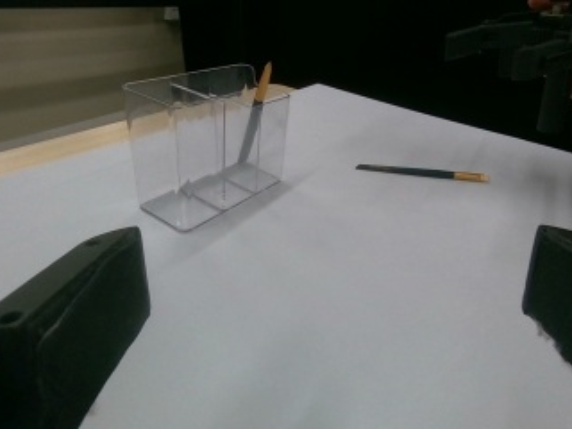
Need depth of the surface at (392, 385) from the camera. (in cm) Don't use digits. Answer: twenty-one centimetres
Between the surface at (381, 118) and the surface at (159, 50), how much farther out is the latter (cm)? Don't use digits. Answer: one hundred ten centimetres
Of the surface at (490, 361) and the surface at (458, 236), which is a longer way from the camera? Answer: the surface at (458, 236)
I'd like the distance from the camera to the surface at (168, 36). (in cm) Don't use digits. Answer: one hundred sixty-nine centimetres
